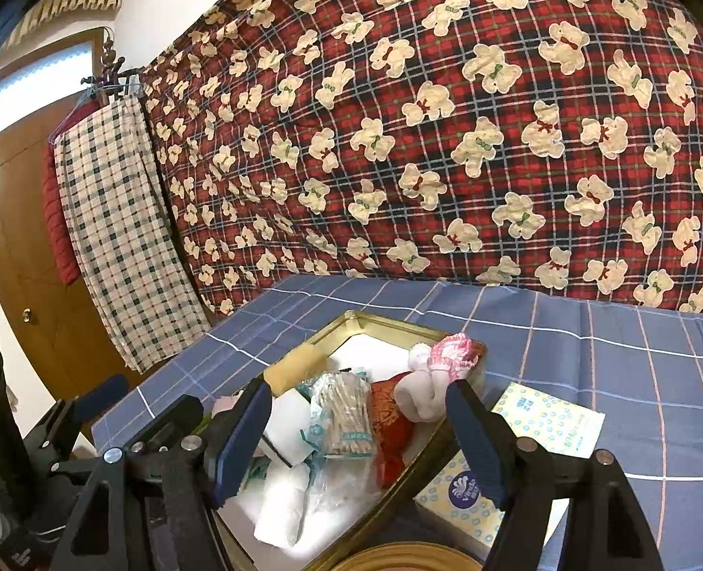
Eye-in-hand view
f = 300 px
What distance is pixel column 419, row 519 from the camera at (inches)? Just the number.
6.6
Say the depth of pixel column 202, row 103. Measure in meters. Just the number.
0.564
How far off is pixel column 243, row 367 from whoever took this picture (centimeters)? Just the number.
41.4
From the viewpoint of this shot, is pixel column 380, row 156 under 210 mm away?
No
